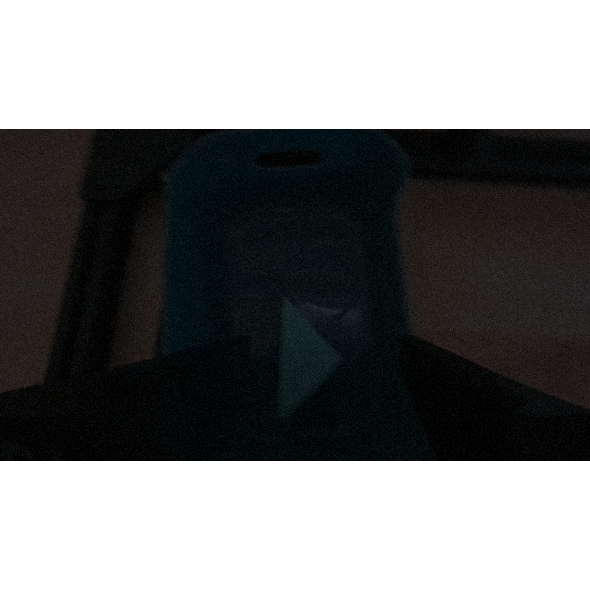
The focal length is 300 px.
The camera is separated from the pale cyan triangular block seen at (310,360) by sixteen centimetres.
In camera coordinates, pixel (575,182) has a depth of nineteen centimetres.
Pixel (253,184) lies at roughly seventeen centimetres from the camera.
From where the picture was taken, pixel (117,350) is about eighteen centimetres away.
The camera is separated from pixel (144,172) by seventeen centimetres.
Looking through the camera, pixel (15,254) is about nineteen centimetres away.
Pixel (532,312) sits eighteen centimetres from the camera.
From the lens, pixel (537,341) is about seventeen centimetres away.
